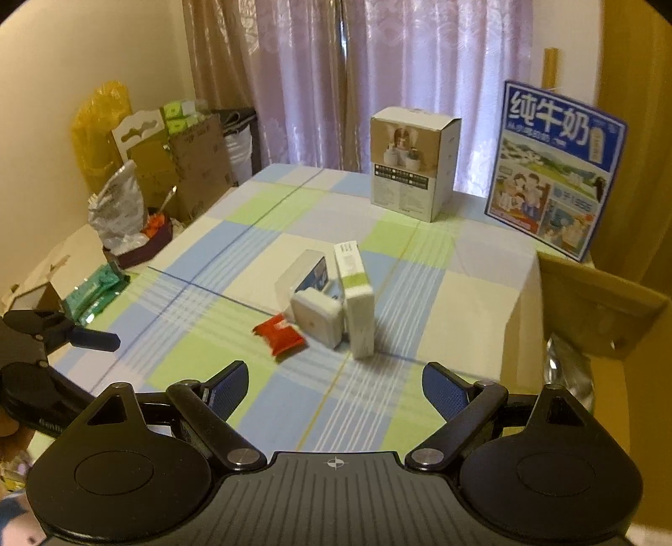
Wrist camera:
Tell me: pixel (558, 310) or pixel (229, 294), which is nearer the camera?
Pixel (558, 310).
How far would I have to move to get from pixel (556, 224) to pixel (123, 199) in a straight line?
1.320 m.
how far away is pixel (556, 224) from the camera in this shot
0.453 m.
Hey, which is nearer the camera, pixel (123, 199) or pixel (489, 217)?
Pixel (489, 217).
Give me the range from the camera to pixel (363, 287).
0.273 m.
